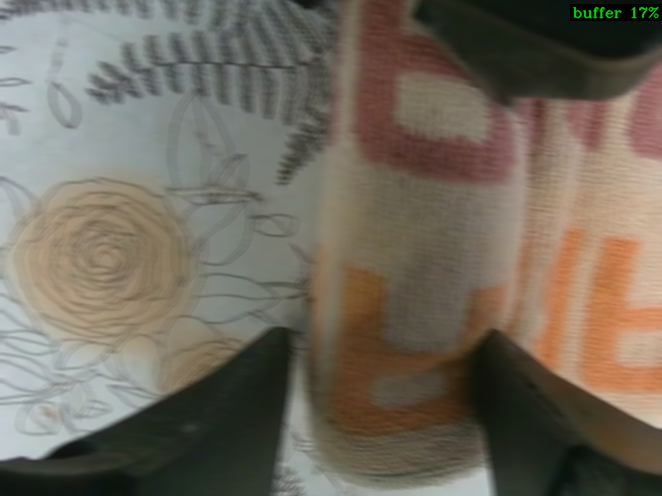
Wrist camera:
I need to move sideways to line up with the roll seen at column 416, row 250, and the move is 7 mm right.
